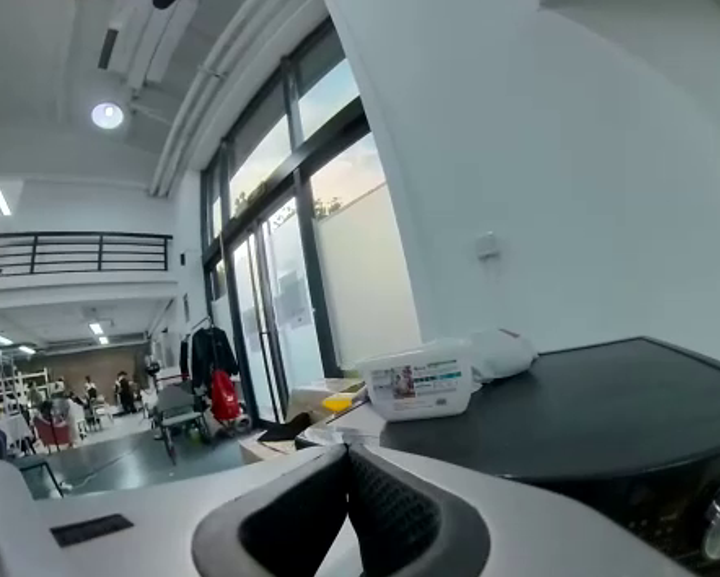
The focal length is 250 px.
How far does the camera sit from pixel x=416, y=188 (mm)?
1183 millimeters
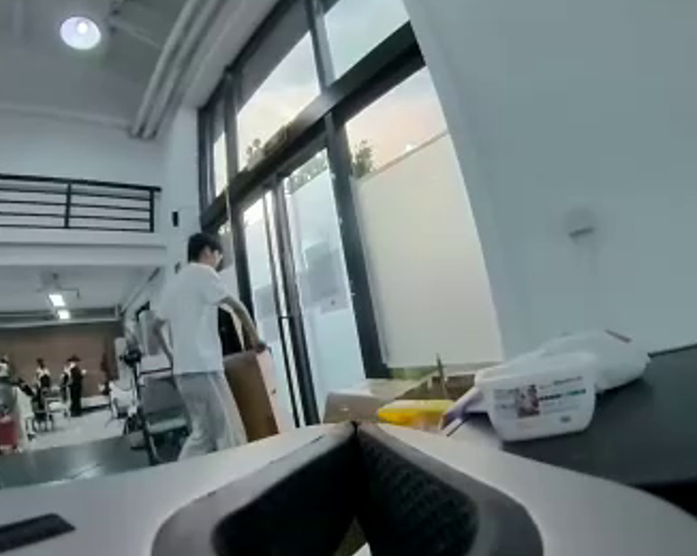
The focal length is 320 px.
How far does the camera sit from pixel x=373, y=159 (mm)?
2079 millimeters
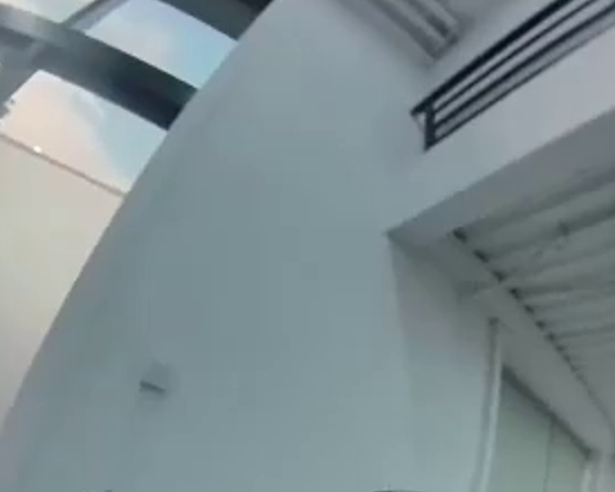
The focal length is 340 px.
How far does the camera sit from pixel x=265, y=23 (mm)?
2102 millimeters
